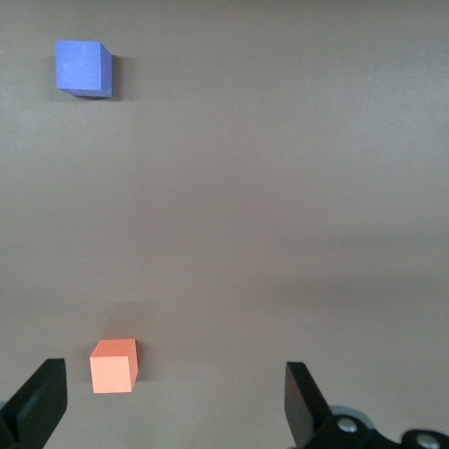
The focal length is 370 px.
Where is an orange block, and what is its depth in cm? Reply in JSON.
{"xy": [115, 356], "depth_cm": 57.7}
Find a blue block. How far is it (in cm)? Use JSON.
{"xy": [82, 62], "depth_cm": 48.7}
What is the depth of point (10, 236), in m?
0.592
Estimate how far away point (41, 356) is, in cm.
63.6
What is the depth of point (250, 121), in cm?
56.0
